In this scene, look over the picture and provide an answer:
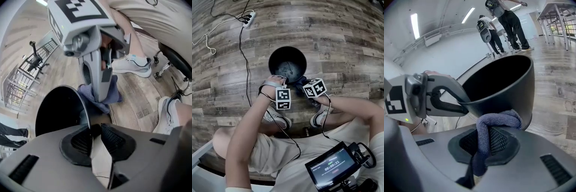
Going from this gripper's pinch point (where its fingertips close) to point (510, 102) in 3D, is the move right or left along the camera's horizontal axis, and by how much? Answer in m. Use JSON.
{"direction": "right", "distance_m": 0.051}

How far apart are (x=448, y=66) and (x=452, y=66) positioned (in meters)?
0.221

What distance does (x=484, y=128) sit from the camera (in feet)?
0.269

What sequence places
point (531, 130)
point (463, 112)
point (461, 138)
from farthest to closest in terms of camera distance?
point (531, 130) → point (463, 112) → point (461, 138)

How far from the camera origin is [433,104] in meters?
0.111

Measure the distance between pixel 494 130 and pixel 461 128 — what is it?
51 mm

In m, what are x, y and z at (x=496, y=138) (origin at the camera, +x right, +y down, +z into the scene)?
(0.023, 0.064, 0.071)

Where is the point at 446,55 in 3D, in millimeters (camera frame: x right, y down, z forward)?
(-1994, -2275, 2618)

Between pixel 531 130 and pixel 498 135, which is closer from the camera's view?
pixel 498 135

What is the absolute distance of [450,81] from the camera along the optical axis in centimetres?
11.1

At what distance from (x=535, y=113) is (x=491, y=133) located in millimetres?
260

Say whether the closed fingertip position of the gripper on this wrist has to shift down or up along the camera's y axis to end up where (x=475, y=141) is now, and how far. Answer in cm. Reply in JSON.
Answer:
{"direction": "down", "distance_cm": 2.4}

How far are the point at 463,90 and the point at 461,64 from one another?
3735 mm

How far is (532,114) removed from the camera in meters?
0.193

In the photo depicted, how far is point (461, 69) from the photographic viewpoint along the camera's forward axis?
324.1cm

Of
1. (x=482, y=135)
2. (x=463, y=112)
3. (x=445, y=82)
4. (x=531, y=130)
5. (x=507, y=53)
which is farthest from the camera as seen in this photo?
(x=507, y=53)

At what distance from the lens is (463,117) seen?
0.493 metres

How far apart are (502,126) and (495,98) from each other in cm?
4.9

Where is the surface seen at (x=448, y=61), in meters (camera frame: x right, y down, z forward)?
(-1.841, -1.951, 2.794)

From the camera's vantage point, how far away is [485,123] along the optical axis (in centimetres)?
8.5

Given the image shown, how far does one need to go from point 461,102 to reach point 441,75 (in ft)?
0.236

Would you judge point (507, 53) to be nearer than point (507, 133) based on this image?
No

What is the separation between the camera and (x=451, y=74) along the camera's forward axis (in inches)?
121.53

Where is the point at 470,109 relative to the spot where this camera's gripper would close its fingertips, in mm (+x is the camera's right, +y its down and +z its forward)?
(-25, -24, 6)

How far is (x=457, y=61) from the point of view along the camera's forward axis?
3.005 metres

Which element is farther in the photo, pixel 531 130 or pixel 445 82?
pixel 531 130

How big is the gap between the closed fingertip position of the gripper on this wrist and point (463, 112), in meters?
0.053
